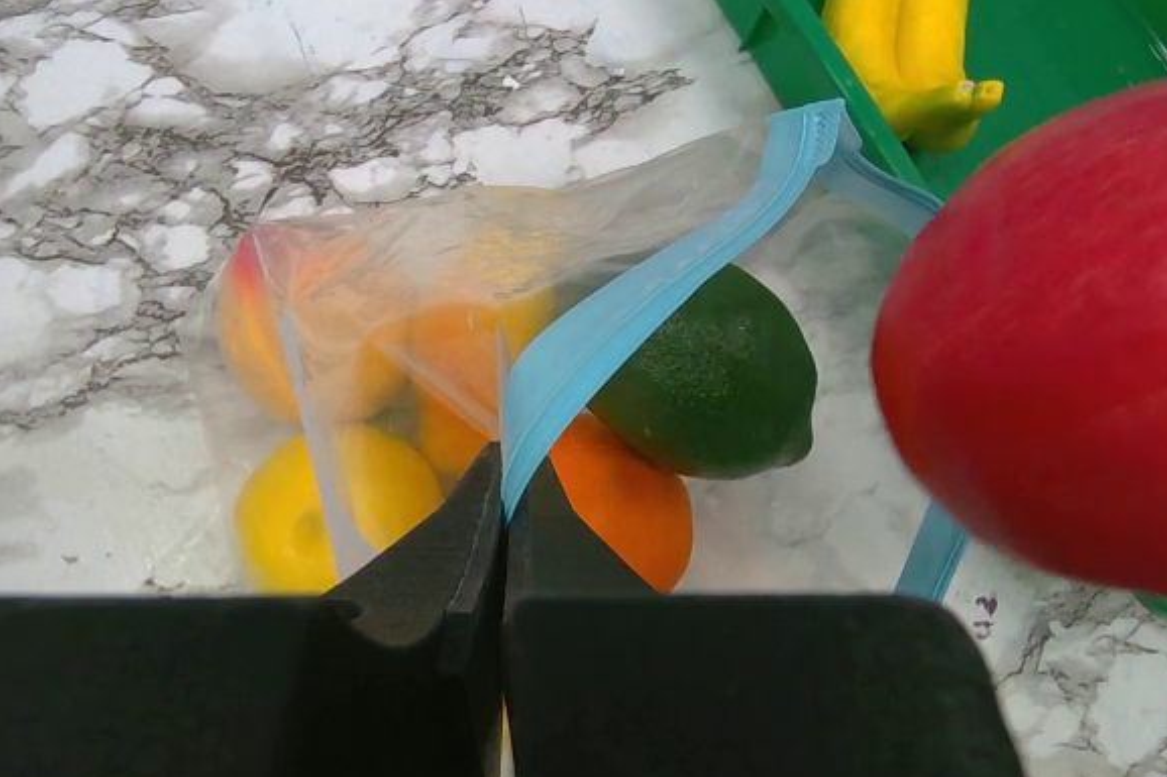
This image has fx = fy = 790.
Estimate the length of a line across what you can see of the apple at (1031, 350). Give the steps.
True span: about 6.3 cm
Edge pixels: (1031, 132), (1031, 562)
Apparent span = 562 - 132 = 430 px
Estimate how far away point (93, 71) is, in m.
0.369
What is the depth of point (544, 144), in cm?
38.3
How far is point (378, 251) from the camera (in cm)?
34.5
